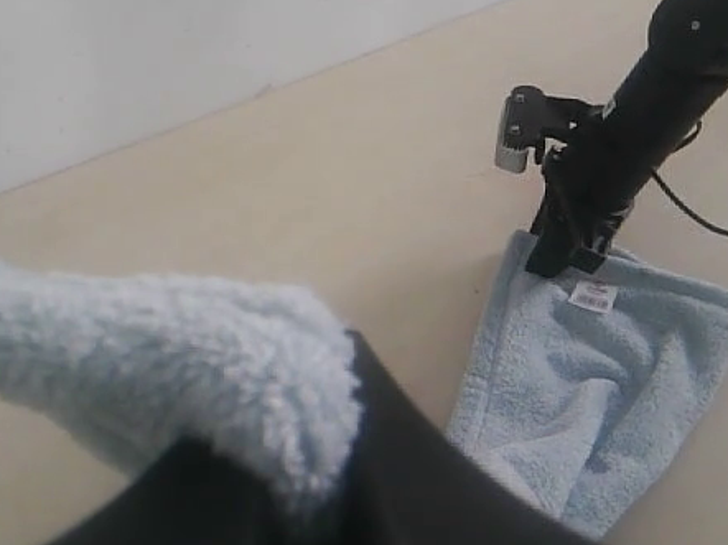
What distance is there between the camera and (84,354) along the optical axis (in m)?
0.101

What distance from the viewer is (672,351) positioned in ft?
2.039

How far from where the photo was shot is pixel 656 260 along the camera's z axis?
0.697m

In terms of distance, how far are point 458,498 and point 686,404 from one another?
0.572 metres

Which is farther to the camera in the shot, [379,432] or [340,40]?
[340,40]

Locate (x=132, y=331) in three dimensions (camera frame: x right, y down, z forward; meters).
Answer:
(-0.029, 0.008, 0.102)

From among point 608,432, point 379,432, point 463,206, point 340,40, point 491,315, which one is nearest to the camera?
point 379,432

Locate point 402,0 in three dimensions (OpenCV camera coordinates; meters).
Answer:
(0.044, -0.303, 0.893)

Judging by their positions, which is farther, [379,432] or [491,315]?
[491,315]

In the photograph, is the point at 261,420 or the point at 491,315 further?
the point at 491,315

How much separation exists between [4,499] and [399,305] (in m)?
0.325

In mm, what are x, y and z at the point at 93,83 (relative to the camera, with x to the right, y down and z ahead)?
(-257, -179, 744)

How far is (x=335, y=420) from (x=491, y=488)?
0.022 m

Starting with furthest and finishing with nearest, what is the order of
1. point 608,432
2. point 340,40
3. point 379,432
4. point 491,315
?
point 340,40 > point 491,315 > point 608,432 > point 379,432

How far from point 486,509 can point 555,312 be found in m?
0.587

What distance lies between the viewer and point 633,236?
28.26 inches

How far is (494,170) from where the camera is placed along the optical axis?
777mm

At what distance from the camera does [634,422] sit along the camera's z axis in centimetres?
58.5

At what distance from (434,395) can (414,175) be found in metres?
0.245

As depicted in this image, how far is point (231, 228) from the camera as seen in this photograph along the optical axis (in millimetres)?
733

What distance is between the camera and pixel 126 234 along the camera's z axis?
2.392 feet

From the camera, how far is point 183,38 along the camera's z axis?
76.8 centimetres

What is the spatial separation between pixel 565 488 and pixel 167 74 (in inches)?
20.59
